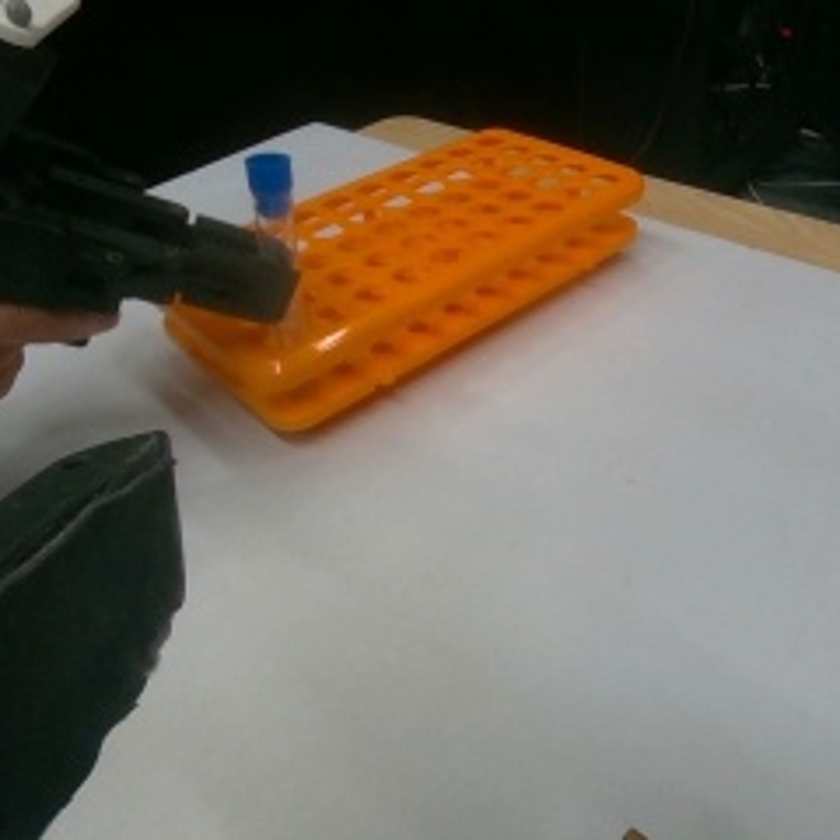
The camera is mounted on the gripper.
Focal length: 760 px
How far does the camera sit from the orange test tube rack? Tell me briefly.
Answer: I'd estimate 0.35m.
